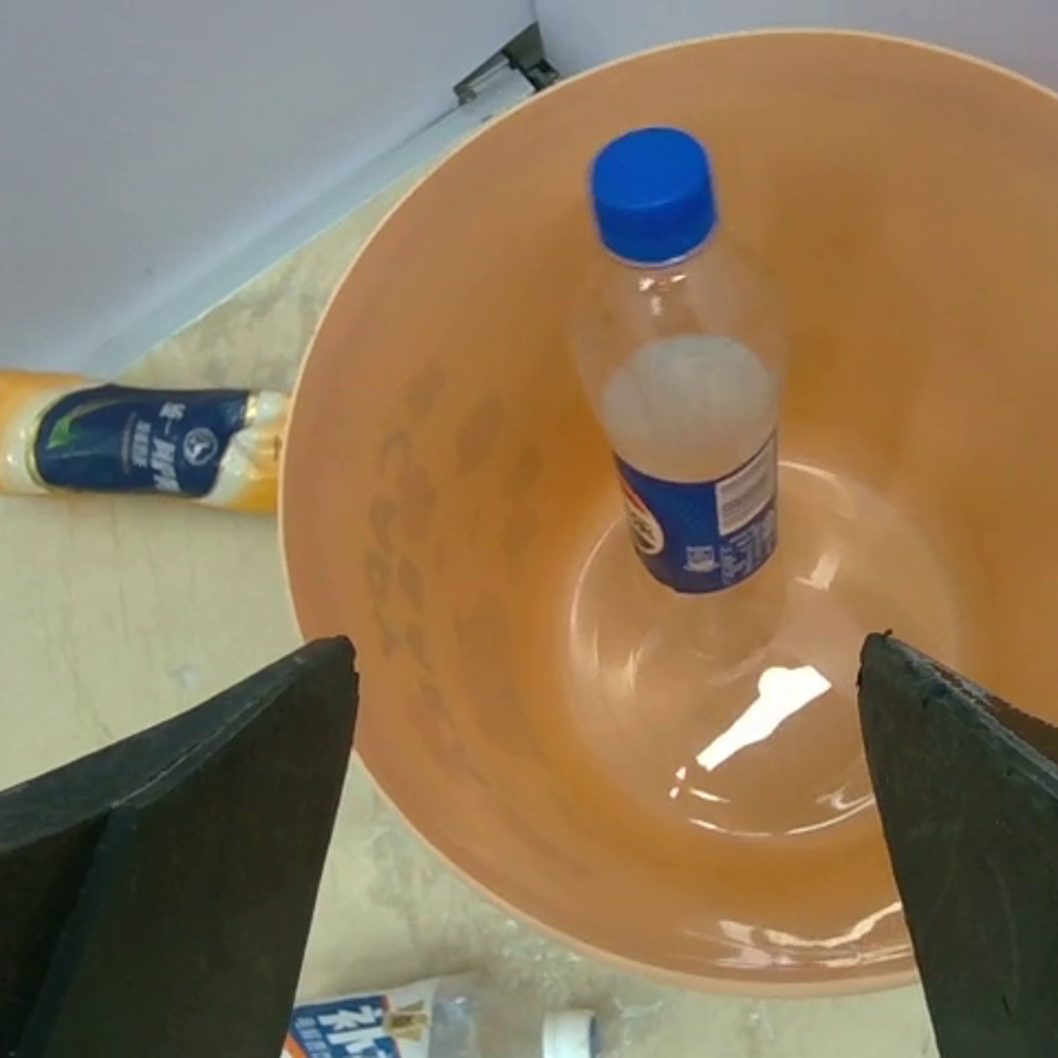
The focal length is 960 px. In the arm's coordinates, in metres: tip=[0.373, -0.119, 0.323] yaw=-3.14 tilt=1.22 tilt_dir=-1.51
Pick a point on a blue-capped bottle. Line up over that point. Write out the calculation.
Blue-capped bottle: at (684, 422)
Where the gripper would land: (707, 860)
Error right in the picture ≈ 0.010 m (measured in the arm's xy plane; from this camera angle, the point appears left of the landing spot)
Error up in the picture ≈ 0.085 m
Picture right, in the arm's axes = (cos(yaw), sin(yaw)) = (cos(-3.14), sin(-3.14)) = (-1.000, -0.002)
Picture up, in the arm's axes = (-sin(yaw), cos(yaw)) = (0.002, -1.000)
Move = error right × picture right + error up × picture up = 0.010 × (-1.000, -0.002) + 0.085 × (0.002, -1.000) = (-0.010, -0.085) m
New position = tip + move = (0.373, -0.119) + (-0.010, -0.085) = (0.363, -0.204) m
Distance to move = √((-0.010)² + (-0.085)²) = 0.086 m
Lined up before the move (within 0.02 m)? 0.086 ≥ 0.02, so no
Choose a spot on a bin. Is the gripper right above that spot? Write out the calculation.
Bin: at (389, 532)
Where the gripper would land: (707, 860)
Error right in the picture ≈ -0.078 m
Error up in the picture ≈ 0.076 m
Picture right, in the arm's axes = (cos(yaw), sin(yaw)) = (cos(-3.14), sin(-3.14)) = (-1.000, -0.002)
Picture up, in the arm's axes = (-sin(yaw), cos(yaw)) = (0.002, -1.000)
Move = error right × picture right + error up × picture up = -0.078 × (-1.000, -0.002) + 0.076 × (0.002, -1.000) = (0.078, -0.076) m
New position = tip + move = (0.373, -0.119) + (0.078, -0.076) = (0.451, -0.195) m
Distance to move = √(0.078² + (-0.076)²) = 0.109 m
Lined up (within 0.02 m)? 0.109 ≥ 0.02, so no
